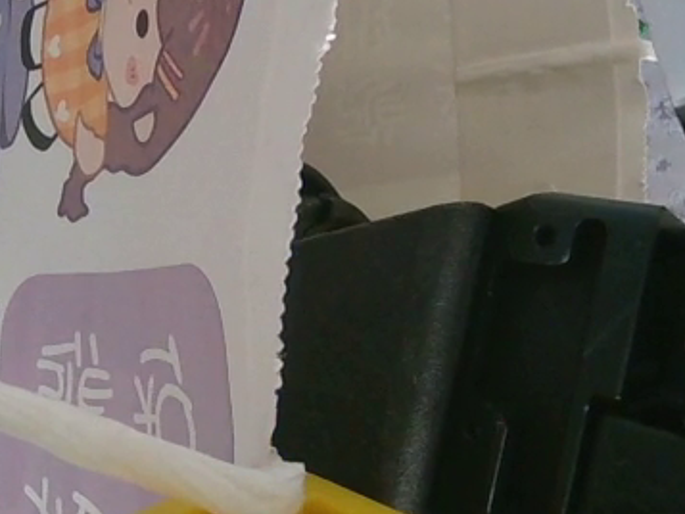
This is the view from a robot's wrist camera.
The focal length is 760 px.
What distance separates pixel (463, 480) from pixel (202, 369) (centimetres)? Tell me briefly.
Roughly 3.6 centimetres.
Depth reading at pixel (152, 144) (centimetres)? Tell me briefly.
Estimated at 10.8 centimetres.
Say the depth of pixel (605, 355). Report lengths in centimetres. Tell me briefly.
Maybe 9.4 centimetres.
